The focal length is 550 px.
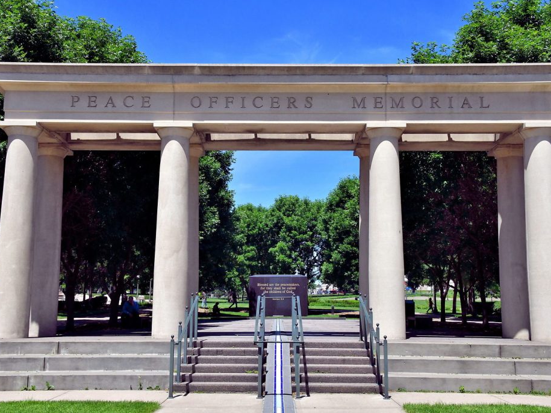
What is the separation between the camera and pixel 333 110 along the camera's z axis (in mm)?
15134

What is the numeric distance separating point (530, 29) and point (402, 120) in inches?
337

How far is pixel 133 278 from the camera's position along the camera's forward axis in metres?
37.0

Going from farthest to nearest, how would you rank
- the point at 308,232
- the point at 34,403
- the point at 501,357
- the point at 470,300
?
the point at 308,232 > the point at 470,300 > the point at 501,357 > the point at 34,403

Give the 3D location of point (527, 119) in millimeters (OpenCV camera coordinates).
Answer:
(6835, -2363, 14858)

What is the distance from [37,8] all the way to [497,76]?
1589cm

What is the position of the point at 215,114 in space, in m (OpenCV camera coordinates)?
(-1.66, -2.55, 15.15)

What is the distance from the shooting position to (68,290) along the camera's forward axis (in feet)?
79.9

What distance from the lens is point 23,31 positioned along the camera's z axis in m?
19.1

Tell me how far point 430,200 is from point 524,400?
15.2 metres

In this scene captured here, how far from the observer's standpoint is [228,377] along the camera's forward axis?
12.0 meters

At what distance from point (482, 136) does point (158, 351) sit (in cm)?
1158

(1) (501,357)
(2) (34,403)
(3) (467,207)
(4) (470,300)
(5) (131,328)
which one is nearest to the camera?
(2) (34,403)

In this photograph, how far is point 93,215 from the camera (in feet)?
73.7

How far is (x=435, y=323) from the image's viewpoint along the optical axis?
26741mm

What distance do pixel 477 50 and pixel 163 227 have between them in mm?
13517

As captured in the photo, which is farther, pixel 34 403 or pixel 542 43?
pixel 542 43

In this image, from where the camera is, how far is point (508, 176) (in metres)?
16.7

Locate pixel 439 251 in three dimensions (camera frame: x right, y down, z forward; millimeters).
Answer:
(8587, 2374, 28624)

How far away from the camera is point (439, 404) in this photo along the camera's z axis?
33.7 ft

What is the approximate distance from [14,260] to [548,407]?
42.0 ft

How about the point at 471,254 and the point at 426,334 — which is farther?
the point at 471,254

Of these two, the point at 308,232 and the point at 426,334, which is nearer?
the point at 426,334
